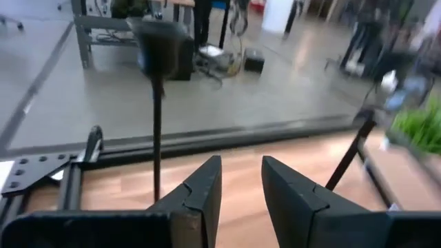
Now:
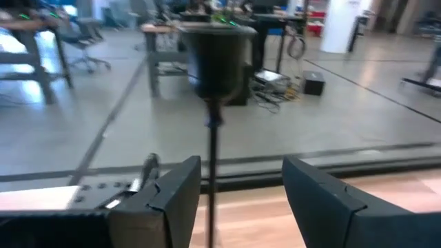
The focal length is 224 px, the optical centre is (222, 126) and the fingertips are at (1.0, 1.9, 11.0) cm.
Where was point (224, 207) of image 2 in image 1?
[167, 171]
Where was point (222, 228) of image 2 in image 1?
[166, 187]
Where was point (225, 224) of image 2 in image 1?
[169, 185]
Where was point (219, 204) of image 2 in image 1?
[163, 169]
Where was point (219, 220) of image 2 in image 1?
[163, 182]
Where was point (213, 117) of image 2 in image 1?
[156, 93]
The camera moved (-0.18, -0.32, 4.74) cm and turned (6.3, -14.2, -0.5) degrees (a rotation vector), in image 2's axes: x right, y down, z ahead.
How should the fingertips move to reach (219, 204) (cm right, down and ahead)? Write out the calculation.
Same point in image 1: (163, 169)
Lens distortion: small
Without the rotation = (163, 169) rotated by (-6.3, 14.2, 0.5) degrees = (219, 193)
Parallax in y = 193 - 204 = -11 px
Pixels from centre = 193 - 126 = 67 px
Depth = (focal length * move down - pixels from centre * move ahead) / parallax = (224 * (-0.32) - 67 * 4.74) / (-11) = (-71.68 - 317.58) / (-11) = -389.26 / (-11) = 35.4 cm
Right of the camera = (x - centre x) * depth / focal length = (219 - 222) * 35.4 / 224 = -0.5 cm
Down from the camera = (y - centre y) * depth / focal length = (204 - 126) * 35.4 / 224 = 12.3 cm
Offset = (right, down, depth) - fingertips = (-0.5, 12.3, 35.4) - (1.0, 1.9, 11.0) = (-1.5, 10.4, 24.4) cm
Would the fingertips close on that exact spot? no
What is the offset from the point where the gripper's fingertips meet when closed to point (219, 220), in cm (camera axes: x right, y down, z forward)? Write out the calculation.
Same point in image 1: (163, 182)
Lens distortion: small
Without the rotation = (163, 182) rotated by (-6.3, 14.2, 0.5) degrees = (218, 206)
Parallax in y = 206 - 220 = -14 px
Pixels from centre = 206 - 126 = 80 px
Depth = (focal length * move down - pixels from centre * move ahead) / parallax = (224 * (-0.32) - 80 * 4.74) / (-14) = (-71.68 - 379.2) / (-14) = -450.88 / (-14) = 32.2 cm
Right of the camera = (x - centre x) * depth / focal length = (219 - 222) * 32.2 / 224 = -0.4 cm
Down from the camera = (y - centre y) * depth / focal length = (220 - 126) * 32.2 / 224 = 13.5 cm
Offset = (right, down, depth) - fingertips = (-0.4, 13.5, 32.2) - (1.0, 1.9, 11.0) = (-1.4, 11.6, 21.2) cm
Would the fingertips close on that exact spot? no
